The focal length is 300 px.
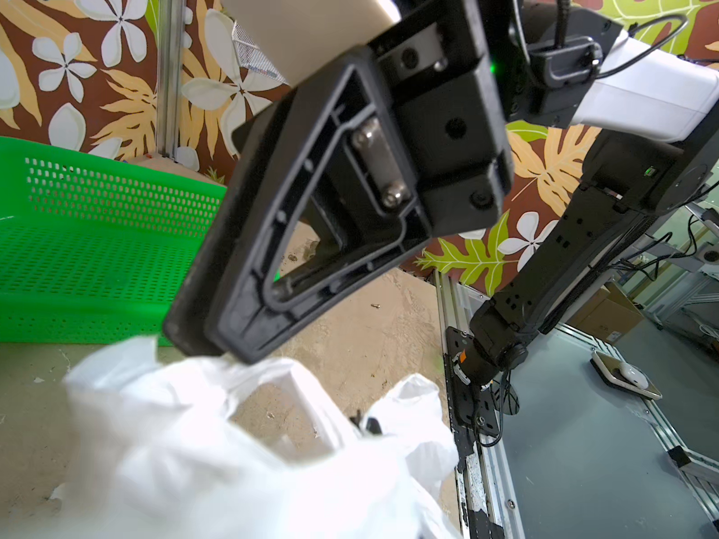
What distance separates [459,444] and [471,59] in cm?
46.5

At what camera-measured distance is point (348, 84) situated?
0.089 metres

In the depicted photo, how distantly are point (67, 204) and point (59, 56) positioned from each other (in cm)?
22.3

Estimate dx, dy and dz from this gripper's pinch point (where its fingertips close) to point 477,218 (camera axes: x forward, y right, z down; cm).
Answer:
(1.0, 4.0, -6.6)

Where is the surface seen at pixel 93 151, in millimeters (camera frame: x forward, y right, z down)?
(580, -506, -211)

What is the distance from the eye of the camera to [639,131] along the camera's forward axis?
0.740ft

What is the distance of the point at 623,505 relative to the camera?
465 millimetres

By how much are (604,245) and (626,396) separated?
586 mm

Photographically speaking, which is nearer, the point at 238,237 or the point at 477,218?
the point at 238,237

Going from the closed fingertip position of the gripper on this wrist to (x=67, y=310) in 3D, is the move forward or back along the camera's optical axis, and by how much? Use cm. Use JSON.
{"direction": "forward", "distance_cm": 17.3}

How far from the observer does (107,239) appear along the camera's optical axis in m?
0.451

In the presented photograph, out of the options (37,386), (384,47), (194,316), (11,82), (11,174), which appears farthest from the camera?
(11,82)

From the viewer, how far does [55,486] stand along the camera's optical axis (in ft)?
0.836

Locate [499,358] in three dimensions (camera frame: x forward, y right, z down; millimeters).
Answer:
(456, 212, 126)

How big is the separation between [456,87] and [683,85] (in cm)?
24.6

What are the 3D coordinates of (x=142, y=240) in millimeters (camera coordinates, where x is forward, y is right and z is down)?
(474, -336, -42)

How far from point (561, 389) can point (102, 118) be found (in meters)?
1.033

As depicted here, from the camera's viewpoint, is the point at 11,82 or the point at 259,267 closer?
the point at 259,267

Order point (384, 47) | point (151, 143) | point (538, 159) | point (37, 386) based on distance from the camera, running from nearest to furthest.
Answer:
point (384, 47) → point (37, 386) → point (538, 159) → point (151, 143)

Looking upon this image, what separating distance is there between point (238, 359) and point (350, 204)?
0.061m

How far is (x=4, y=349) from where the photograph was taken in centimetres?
30.8

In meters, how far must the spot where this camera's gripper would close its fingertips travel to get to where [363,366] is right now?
0.388

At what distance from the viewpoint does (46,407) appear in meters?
0.288

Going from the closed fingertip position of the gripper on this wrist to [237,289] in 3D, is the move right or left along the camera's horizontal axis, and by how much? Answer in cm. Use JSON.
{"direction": "left", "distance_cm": 3.0}

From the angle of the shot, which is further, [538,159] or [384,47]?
[538,159]

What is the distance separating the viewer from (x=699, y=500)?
0.542 meters

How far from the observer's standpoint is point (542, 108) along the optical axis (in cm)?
17.2
